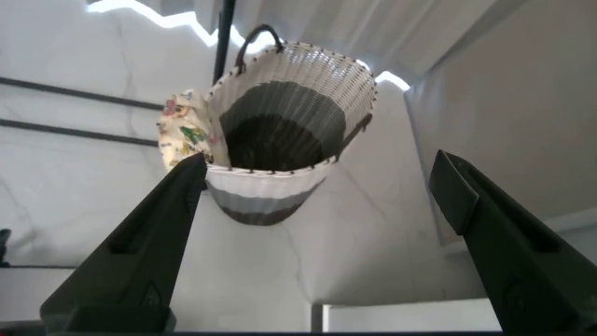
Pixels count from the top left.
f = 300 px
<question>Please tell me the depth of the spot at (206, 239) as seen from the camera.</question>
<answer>36.3 inches</answer>
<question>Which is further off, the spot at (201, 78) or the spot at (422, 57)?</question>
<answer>the spot at (422, 57)</answer>
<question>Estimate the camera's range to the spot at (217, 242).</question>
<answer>36.6 inches</answer>
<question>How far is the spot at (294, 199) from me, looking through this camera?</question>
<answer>30.2 inches</answer>
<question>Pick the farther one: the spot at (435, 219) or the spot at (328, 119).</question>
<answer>the spot at (435, 219)</answer>
